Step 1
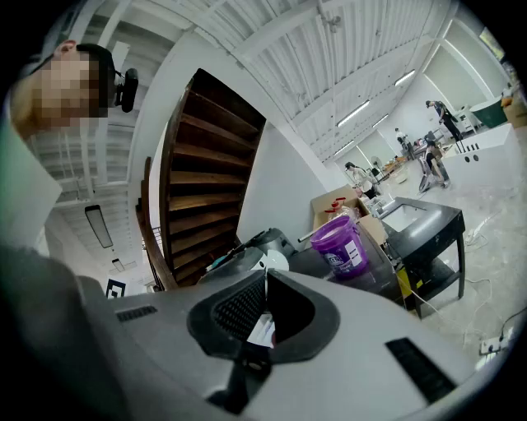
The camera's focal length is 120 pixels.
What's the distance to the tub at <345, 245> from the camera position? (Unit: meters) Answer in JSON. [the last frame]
{"answer_m": 0.33}

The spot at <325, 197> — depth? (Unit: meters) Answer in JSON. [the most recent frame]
{"answer_m": 1.55}

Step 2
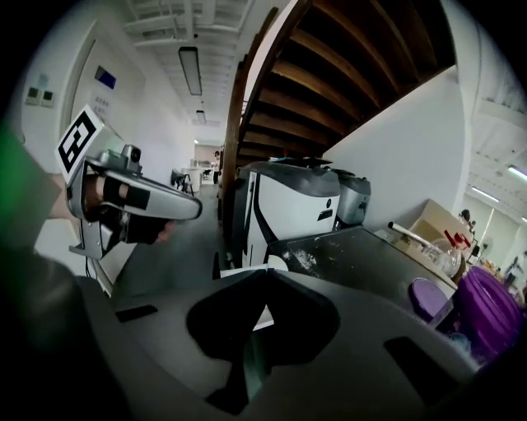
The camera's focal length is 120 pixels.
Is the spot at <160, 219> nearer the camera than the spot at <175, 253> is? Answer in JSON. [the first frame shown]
{"answer": true}

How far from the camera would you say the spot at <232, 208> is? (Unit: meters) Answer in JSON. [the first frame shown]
{"answer_m": 2.05}

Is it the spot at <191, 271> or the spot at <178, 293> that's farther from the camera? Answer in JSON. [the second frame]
{"answer": "spot at <191, 271>"}

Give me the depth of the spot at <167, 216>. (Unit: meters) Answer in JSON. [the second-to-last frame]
{"answer_m": 1.05}

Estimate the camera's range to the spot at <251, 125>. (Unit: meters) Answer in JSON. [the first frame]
{"answer_m": 1.63}

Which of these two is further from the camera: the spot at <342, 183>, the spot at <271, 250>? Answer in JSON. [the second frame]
{"answer": "spot at <342, 183>"}

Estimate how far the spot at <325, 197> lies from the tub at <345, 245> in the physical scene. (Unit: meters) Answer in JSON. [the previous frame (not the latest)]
{"answer_m": 1.37}

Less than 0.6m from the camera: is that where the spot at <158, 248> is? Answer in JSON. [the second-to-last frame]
{"answer": false}

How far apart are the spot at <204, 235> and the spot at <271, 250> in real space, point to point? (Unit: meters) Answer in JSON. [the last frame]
{"answer_m": 1.63}

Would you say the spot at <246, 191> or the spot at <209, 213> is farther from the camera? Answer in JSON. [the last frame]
{"answer": "spot at <209, 213>"}

